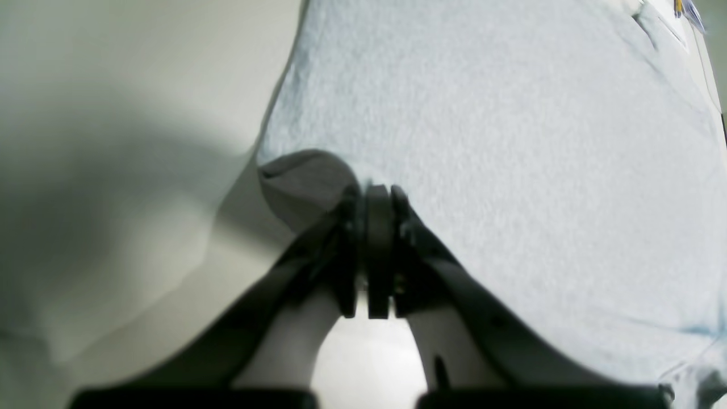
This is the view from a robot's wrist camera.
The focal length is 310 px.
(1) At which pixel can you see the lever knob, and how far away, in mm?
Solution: Not visible.
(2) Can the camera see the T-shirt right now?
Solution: Yes.
